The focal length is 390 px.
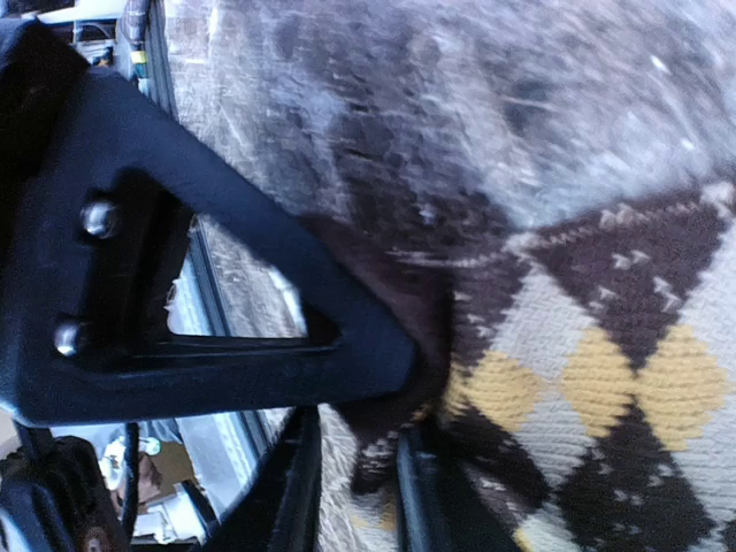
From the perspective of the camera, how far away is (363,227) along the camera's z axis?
9.6 cm

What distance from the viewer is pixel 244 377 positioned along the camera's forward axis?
0.219 feet

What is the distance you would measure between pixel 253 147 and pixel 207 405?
0.335ft

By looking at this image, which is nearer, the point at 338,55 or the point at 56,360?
the point at 56,360

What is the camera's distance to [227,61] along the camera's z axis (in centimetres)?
14.4

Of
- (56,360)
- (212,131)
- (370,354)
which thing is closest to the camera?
(56,360)

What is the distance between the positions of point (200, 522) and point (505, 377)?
3.053ft

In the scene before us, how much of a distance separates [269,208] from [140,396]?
0.132 feet

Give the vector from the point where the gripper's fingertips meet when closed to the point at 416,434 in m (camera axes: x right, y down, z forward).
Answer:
(0.012, 0.004, 0.001)

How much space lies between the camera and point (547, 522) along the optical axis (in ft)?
0.216

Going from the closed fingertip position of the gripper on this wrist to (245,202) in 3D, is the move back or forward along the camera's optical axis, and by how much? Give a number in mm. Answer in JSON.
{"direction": "back", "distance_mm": 17}

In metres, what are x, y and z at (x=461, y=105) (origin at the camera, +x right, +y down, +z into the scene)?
(0.019, -0.031, 0.065)

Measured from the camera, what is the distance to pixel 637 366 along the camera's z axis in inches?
1.92

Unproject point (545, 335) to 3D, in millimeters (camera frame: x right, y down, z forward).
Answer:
(32, 10, 62)

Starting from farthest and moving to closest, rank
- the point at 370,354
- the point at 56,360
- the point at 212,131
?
the point at 212,131, the point at 370,354, the point at 56,360

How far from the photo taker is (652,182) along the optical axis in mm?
43

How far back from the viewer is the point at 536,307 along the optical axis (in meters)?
0.063

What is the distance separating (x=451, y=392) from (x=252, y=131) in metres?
0.112

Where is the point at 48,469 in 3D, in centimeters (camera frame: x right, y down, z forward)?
(-7.8, 4.9, 7.1)

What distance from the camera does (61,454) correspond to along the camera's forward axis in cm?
7.9

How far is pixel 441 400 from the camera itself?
8.7 cm

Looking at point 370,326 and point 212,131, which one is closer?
point 370,326

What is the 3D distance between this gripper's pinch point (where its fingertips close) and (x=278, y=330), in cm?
7.8

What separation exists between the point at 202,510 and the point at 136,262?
871 mm

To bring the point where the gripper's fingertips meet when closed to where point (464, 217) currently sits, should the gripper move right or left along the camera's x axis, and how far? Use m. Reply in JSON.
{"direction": "right", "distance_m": 0.019}

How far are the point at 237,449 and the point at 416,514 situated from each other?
22.7cm

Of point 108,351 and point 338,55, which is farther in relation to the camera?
point 338,55
